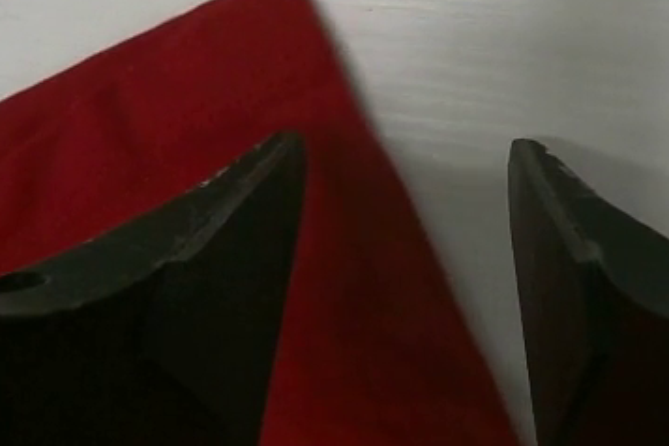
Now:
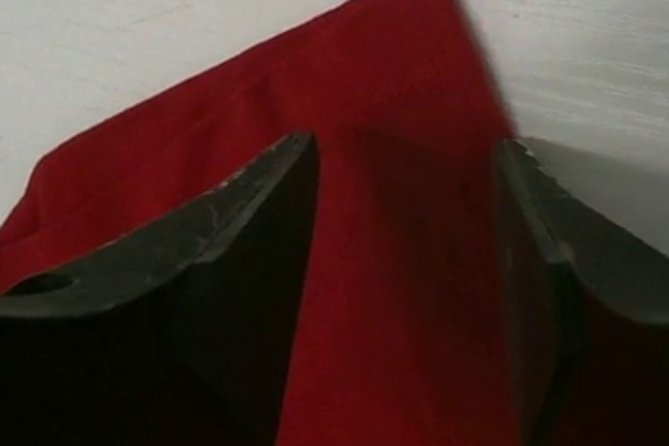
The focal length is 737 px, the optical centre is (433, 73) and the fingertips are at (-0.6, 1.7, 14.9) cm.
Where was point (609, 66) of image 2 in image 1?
[454, 54]
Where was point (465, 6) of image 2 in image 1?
[320, 4]
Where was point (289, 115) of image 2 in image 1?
[139, 123]
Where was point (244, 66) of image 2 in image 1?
[86, 75]
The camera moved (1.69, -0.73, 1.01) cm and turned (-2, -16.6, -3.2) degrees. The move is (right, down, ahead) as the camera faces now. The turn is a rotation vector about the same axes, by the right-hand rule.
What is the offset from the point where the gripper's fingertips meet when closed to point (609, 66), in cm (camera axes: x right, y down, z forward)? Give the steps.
Same point in image 1: (454, 54)
Lens distortion: small
Corrected for the turn = (454, 54) rotated by (2, 16.6, 3.2) degrees = (678, 34)
Disparity in x = 678 - 609 = 69 px
Pixels from centre = 678 - 433 = 245 px
Depth = (focal length · move right - pixels from centre · move ahead) / disparity = (737 · 1.69 - 245 · 1.01) / 69 = (1245.53 - 247.45) / 69 = 998.08 / 69 = 14.5 cm
Right of the camera = (x - centre x) · depth / focal length = (609 - 433) · 14.5 / 737 = 3.5 cm
Down from the camera = (y - centre y) · depth / focal length = (66 - 73) · 14.5 / 737 = -0.1 cm
Offset = (right, down, depth) - fingertips = (3.5, -0.1, 14.5) - (-0.6, 1.7, 14.9) = (4.1, -1.8, -0.4) cm
Between the fingers? maybe
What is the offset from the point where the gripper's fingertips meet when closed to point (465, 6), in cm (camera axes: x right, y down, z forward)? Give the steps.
Same point in image 1: (320, 4)
Lens distortion: small
Corrected for the turn = (320, 4) rotated by (2, 16.6, 3.2) degrees = (540, -22)
Disparity in x = 540 - 465 = 75 px
Pixels from centre = 540 - 433 = 107 px
Depth = (focal length · move right - pixels from centre · move ahead) / disparity = (737 · 1.69 - 107 · 1.01) / 75 = (1245.53 - 108.07) / 75 = 1137.46 / 75 = 15.2 cm
Right of the camera = (x - centre x) · depth / focal length = (465 - 433) · 15.2 / 737 = 0.7 cm
Down from the camera = (y - centre y) · depth / focal length = (6 - 73) · 15.2 / 737 = -1.4 cm
Offset = (right, down, depth) - fingertips = (0.7, -1.4, 15.2) - (-0.6, 1.7, 14.9) = (1.3, -3.1, 0.3) cm
Between the fingers? no
